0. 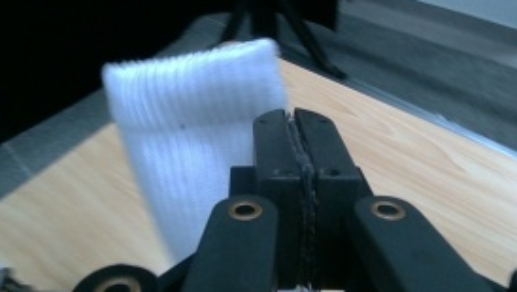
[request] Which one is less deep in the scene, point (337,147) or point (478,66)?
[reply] Point (337,147), by the look of it.
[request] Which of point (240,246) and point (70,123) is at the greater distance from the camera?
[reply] Probably point (70,123).
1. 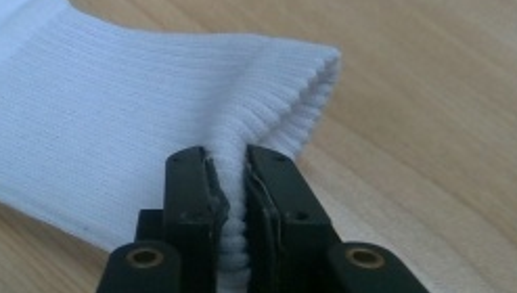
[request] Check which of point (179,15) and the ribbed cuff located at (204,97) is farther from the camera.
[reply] Farther: point (179,15)
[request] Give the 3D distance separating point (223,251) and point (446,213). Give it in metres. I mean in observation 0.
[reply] Somewhere around 0.384 m.
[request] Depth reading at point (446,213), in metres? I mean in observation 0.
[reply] It's 0.395 m away.
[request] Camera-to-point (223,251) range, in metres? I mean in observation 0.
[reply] Close to 0.061 m.
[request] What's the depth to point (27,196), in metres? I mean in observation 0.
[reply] Roughly 0.465 m from the viewpoint.
